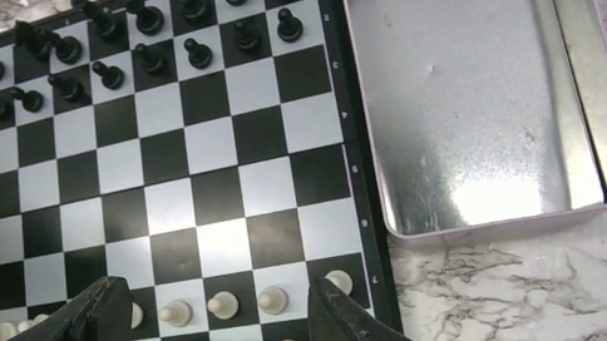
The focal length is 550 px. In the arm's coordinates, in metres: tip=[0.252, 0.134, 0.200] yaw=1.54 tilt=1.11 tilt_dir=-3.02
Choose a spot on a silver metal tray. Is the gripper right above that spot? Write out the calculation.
Silver metal tray: at (501, 141)
Spot straight below the gripper: (322, 314)
Offset right in the picture ≈ 0.104 m
Offset up in the picture ≈ 0.092 m
Picture right, in the arm's axes = (cos(yaw), sin(yaw)) = (cos(1.54), sin(1.54)) = (0.031, 1.000)
Picture up, in the arm's axes = (-sin(yaw), cos(yaw)) = (-1.000, 0.031)
Move = offset right × picture right + offset up × picture up = 0.104 × (0.031, 1.000) + 0.092 × (-1.000, 0.031) = (-0.089, 0.107) m
Goal = tip + move = (0.252, 0.134) + (-0.089, 0.107) = (0.163, 0.241) m
Distance to move = √((-0.089)² + 0.107²) = 0.139 m
Lined up (within 0.02 m)? 0.139 ≥ 0.02, so no
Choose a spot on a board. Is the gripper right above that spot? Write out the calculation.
Board: at (183, 182)
Spot straight below the gripper: (322, 314)
Offset right in the picture ≈ -0.080 m
Offset up in the picture ≈ 0.083 m
Picture right, in the arm's axes = (cos(yaw), sin(yaw)) = (cos(1.54), sin(1.54)) = (0.031, 1.000)
Picture up, in the arm's axes = (-sin(yaw), cos(yaw)) = (-1.000, 0.031)
Move = offset right × picture right + offset up × picture up = -0.080 × (0.031, 1.000) + 0.083 × (-1.000, 0.031) = (-0.085, -0.077) m
Goal = tip + move = (0.252, 0.134) + (-0.085, -0.077) = (0.167, 0.057) m
Distance to move = √((-0.085)² + (-0.077)²) = 0.115 m
Lined up (within 0.02 m)? 0.115 ≥ 0.02, so no
